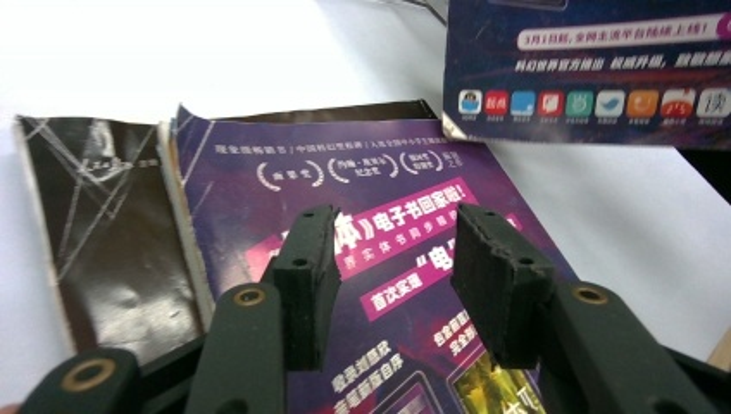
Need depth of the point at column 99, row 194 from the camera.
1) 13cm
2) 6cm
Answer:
1
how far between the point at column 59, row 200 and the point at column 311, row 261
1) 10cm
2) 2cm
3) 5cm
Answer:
1
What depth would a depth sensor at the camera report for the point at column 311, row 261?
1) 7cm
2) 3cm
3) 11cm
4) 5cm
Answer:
1
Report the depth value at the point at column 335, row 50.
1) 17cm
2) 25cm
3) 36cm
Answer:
2
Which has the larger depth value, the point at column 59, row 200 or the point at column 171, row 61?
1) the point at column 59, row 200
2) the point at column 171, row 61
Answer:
2
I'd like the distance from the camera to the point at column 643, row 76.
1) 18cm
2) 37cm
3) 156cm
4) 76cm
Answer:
1
